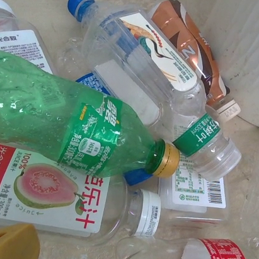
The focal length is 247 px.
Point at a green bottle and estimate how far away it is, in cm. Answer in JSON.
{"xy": [64, 118], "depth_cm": 15.8}
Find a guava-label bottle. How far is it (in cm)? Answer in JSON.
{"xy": [51, 194], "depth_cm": 17.9}
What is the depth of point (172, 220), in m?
0.220
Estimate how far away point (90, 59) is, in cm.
23.3
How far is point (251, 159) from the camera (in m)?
0.313
